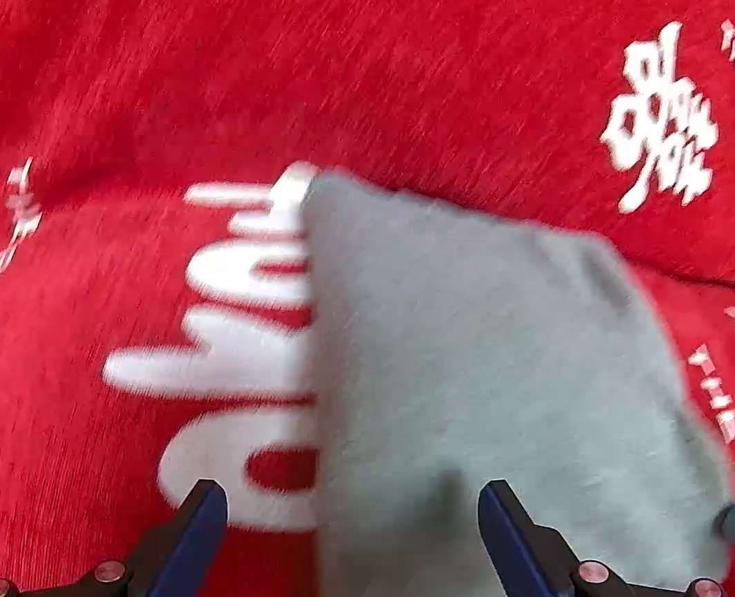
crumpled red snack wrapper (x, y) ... Not in this picture
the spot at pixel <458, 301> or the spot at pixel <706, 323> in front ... spot at pixel <458, 301>
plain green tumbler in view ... No
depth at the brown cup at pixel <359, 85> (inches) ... Brown cup not visible
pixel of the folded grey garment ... <494, 400>
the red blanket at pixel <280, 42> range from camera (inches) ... 9.7
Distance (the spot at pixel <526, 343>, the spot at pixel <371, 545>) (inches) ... 4.6
